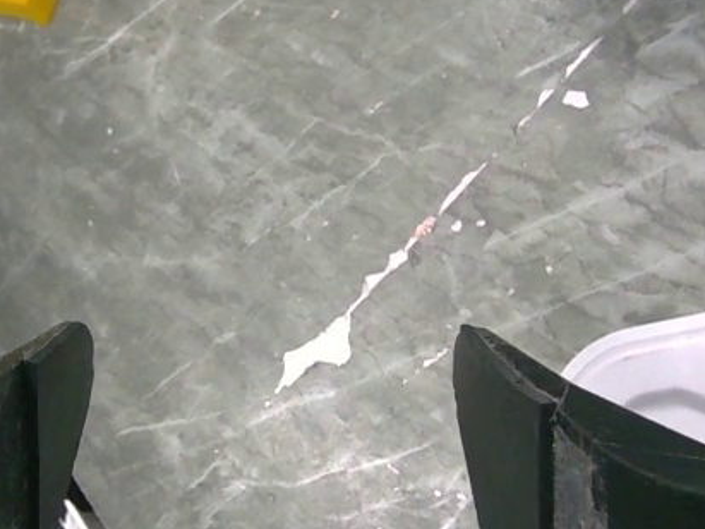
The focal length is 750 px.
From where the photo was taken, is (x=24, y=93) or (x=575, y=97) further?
(x=24, y=93)

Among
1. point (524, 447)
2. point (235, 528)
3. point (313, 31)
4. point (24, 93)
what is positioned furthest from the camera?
point (24, 93)

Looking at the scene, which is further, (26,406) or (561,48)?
(561,48)

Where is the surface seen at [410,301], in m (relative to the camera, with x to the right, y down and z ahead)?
(0.021, 0.013, 0.276)

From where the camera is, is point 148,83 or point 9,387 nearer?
point 9,387

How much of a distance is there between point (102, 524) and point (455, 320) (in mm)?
178

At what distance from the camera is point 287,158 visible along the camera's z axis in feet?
1.00

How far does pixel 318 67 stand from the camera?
306mm

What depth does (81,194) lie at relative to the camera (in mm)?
345

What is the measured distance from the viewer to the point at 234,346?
0.990 ft

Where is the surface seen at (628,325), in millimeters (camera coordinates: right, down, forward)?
(89, 20, 248)

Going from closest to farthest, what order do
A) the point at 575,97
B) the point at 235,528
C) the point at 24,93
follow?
the point at 575,97
the point at 235,528
the point at 24,93

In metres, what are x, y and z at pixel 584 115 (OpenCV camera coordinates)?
(0.079, -0.052, 0.263)

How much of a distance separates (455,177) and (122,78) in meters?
0.17

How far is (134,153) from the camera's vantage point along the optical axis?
337 millimetres

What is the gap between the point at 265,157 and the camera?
12.19 inches

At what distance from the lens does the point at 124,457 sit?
31.4 cm

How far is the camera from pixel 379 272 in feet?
0.93

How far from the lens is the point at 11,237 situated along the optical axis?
359mm

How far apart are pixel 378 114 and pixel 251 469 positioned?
0.15 meters

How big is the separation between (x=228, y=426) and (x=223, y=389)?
1.5 centimetres

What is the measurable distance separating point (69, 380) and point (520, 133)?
189mm

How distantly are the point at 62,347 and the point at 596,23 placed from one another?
21.7 cm
